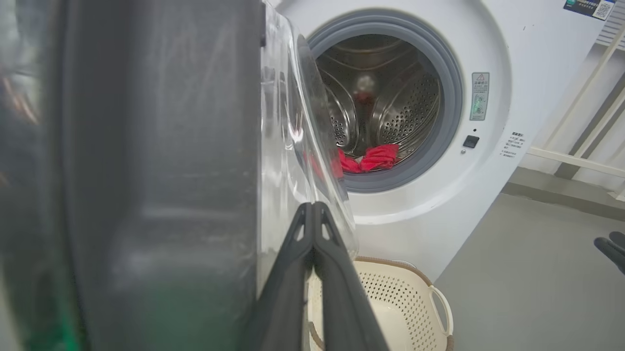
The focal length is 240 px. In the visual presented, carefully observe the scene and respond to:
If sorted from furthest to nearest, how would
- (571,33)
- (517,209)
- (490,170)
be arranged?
(517,209) > (490,170) > (571,33)

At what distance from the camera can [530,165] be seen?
1.36 m

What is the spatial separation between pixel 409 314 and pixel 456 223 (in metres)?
0.27

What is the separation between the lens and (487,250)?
0.83 metres

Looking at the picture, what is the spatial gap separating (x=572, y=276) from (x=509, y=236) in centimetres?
22.0

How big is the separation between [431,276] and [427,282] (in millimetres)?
87

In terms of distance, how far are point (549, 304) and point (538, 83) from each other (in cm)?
72.8

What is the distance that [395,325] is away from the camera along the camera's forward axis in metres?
0.58

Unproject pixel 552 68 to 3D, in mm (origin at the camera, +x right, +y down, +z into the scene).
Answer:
(368, -157, 344)

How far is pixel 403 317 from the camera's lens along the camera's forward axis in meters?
0.60

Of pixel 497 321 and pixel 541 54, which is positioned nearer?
pixel 541 54

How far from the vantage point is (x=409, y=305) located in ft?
1.97

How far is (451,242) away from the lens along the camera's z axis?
21.72 inches

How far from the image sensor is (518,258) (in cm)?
82.1

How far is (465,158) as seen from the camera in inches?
18.12

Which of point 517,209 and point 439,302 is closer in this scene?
point 439,302

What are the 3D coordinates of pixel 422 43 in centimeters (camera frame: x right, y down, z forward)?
(17.4, -20.3, 37.1)

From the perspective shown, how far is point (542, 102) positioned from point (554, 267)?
0.80m

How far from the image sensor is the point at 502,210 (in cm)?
105.2

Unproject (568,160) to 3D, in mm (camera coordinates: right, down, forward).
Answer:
(1329, -54, 1175)

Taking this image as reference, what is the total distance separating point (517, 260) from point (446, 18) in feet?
2.91

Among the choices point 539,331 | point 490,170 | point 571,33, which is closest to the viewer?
point 571,33

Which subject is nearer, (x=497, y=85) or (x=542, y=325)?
(x=497, y=85)
